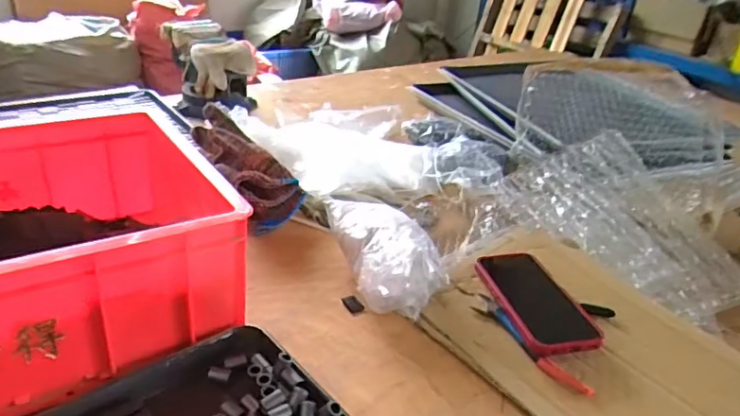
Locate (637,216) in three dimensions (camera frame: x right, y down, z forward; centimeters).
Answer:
(37.7, 1.1, 77.0)

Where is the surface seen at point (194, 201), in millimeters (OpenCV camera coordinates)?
(-230, -8, 715)

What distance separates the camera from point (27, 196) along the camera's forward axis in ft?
2.054

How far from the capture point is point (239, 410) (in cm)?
45.8

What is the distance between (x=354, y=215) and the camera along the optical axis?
2.153 ft

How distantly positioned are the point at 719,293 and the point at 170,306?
2.135 ft

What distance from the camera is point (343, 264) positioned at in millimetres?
663

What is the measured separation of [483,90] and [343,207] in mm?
750

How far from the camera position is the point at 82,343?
1.485 ft

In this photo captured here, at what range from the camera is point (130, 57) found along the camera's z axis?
7.442 ft

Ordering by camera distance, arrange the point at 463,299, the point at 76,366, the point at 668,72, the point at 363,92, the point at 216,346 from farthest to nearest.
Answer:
1. the point at 363,92
2. the point at 668,72
3. the point at 463,299
4. the point at 216,346
5. the point at 76,366

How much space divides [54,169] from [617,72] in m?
0.804

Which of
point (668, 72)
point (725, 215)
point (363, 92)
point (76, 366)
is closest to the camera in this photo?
point (76, 366)

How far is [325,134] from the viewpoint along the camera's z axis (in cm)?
98.7

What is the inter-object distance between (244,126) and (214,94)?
308 mm

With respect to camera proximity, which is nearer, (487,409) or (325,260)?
(487,409)

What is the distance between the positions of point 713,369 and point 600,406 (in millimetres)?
142

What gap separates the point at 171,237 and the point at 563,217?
1.783 feet

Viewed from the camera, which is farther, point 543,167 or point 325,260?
point 543,167

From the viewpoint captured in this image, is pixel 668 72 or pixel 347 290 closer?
pixel 347 290

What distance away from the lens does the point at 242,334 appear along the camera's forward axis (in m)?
0.529

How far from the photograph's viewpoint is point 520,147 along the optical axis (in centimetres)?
94.3

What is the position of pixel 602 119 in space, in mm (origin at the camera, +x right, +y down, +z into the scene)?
(385, -147, 907)
